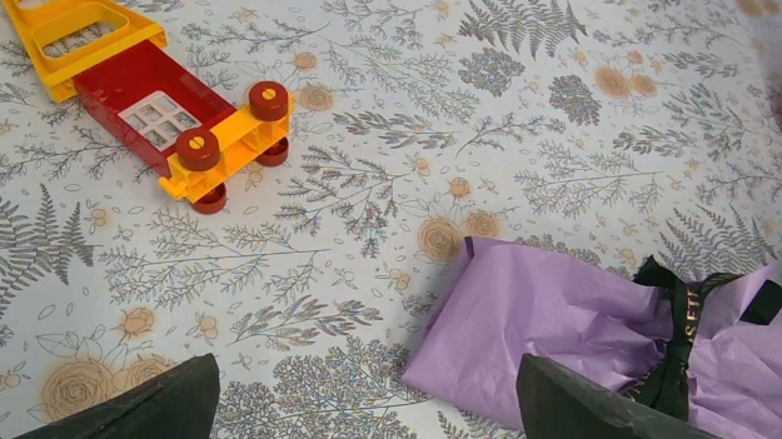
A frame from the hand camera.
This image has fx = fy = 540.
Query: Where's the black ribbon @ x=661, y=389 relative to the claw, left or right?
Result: Right.
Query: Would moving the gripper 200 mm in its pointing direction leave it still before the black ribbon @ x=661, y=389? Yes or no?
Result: No.
